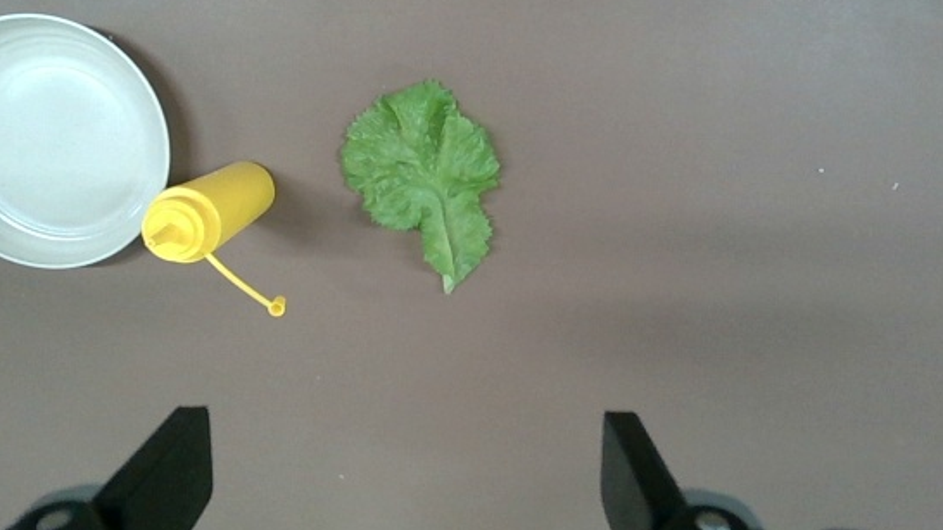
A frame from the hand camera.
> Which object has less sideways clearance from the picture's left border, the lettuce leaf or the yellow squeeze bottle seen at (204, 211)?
the yellow squeeze bottle
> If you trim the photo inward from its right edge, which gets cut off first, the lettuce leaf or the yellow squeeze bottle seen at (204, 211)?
the lettuce leaf
